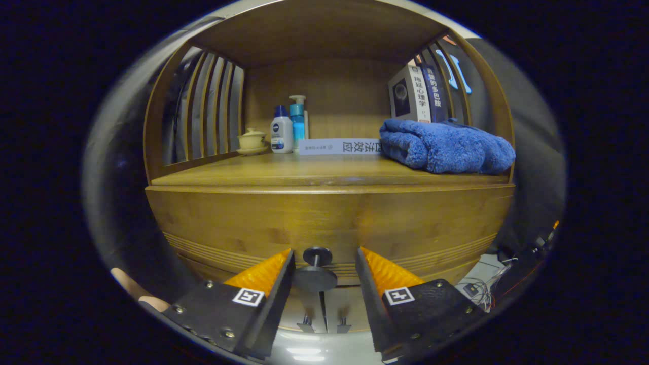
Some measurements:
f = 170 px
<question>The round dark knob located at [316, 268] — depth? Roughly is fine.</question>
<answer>11 centimeters.</answer>
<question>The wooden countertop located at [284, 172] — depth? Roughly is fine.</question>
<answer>16 centimeters.</answer>
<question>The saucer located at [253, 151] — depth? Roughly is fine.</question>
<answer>39 centimeters.</answer>
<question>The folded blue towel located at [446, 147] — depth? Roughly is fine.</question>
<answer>13 centimeters.</answer>
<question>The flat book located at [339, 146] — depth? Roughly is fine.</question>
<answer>31 centimeters.</answer>
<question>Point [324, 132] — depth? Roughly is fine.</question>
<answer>46 centimeters.</answer>
